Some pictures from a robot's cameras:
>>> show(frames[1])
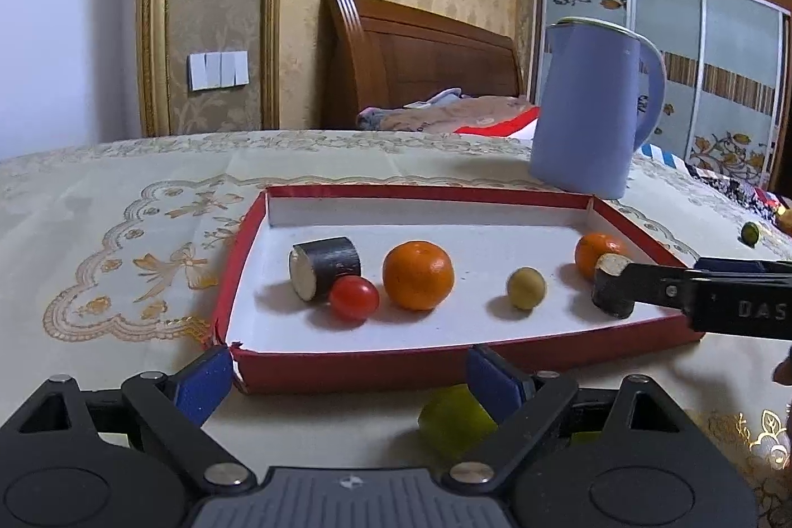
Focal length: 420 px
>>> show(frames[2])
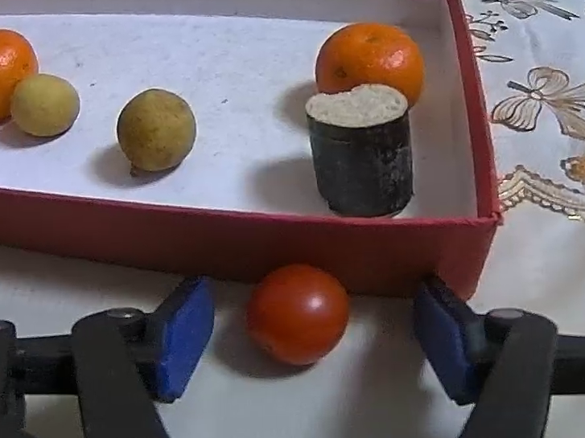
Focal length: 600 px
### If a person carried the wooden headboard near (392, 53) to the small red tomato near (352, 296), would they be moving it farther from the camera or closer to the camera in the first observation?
Closer.

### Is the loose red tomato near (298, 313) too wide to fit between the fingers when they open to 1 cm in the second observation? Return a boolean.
True

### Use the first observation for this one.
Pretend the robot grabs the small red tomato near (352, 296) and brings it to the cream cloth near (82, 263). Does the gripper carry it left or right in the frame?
Left.

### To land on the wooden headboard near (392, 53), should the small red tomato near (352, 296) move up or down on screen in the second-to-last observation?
Up.

